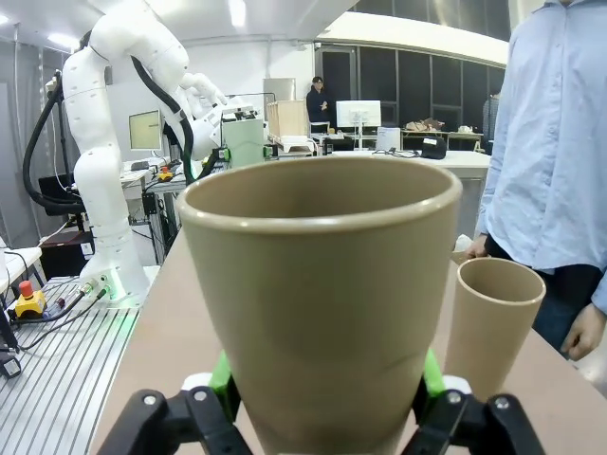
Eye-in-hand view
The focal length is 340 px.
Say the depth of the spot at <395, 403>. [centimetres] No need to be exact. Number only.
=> 9
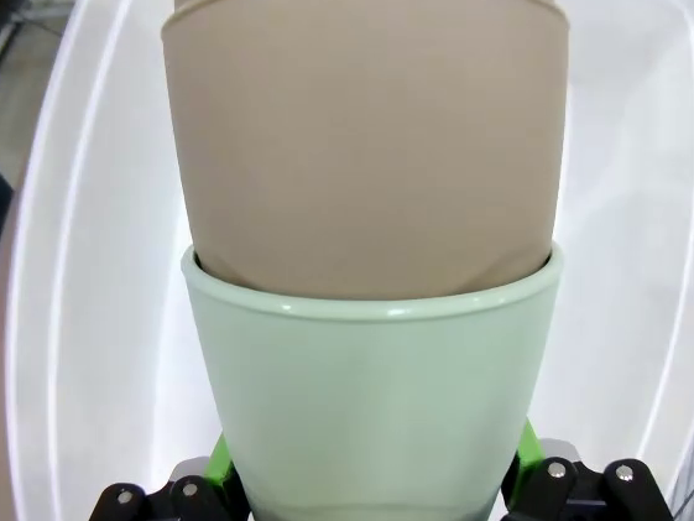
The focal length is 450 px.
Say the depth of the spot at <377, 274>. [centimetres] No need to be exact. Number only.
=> 6
